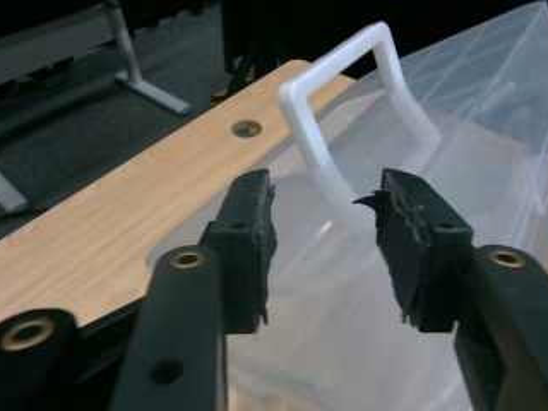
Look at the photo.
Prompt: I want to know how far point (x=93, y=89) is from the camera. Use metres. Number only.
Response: 1.91

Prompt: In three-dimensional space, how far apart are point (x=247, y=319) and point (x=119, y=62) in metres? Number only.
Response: 2.32

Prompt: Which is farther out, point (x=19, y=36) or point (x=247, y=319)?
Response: point (x=19, y=36)

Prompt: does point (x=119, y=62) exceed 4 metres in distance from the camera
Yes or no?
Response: no

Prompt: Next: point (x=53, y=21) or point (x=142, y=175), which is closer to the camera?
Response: point (x=142, y=175)

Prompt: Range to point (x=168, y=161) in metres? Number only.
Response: 0.56

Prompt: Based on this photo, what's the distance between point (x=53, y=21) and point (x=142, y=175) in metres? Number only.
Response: 1.41

